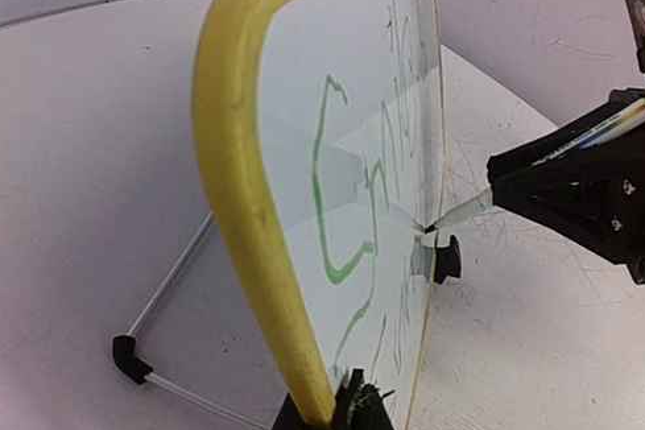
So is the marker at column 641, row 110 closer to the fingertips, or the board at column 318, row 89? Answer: the board
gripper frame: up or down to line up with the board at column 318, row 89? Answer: up
